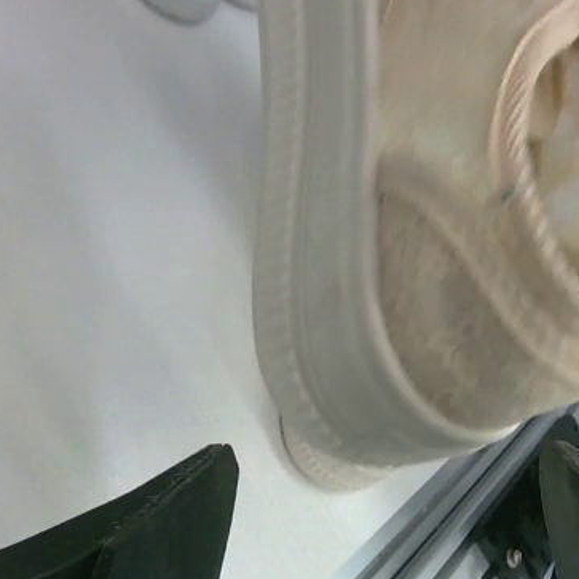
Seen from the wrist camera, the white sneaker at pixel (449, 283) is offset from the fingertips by 1.3 centimetres to the right.
